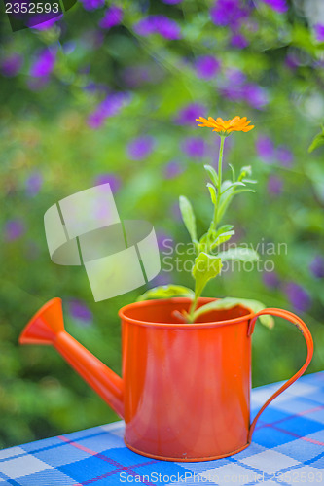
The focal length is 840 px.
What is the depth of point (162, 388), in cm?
59.5
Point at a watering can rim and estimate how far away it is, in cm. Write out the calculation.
Position in the image: (178, 323)
Endpoints: (118, 312), (253, 316)
Apparent size = sqrt((253 - 118)^2 + (316 - 312)^2) = 135 px
Real size: about 10.1 cm
Depth = focal length * real size / apparent size = 840 * 10.1 / 135 = 62.8 cm
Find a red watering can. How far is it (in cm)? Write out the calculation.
Position in the image: (174, 374)
Endpoints: (22, 336), (273, 398)
Apparent size = sqrt((273 - 22)^2 + (398 - 336)^2) = 259 px
Real size: about 18.4 cm
Depth = focal length * real size / apparent size = 840 * 18.4 / 259 = 59.7 cm
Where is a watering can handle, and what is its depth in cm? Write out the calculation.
Position in the image: (305, 365)
Endpoints: (249, 442), (291, 312)
Apparent size = sqrt((291 - 249)^2 + (442 - 312)^2) = 137 px
Real size: about 9.7 cm
Depth = focal length * real size / apparent size = 840 * 9.7 / 137 = 59.5 cm
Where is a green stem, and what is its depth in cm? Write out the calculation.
Position in the image: (212, 225)
Endpoints: (191, 322), (224, 135)
Apparent size = sqrt((224 - 191)^2 + (322 - 135)^2) = 190 px
Real size: about 14.5 cm
Depth = focal length * real size / apparent size = 840 * 14.5 / 190 = 64.1 cm
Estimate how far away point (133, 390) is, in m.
0.61
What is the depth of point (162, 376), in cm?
59.4
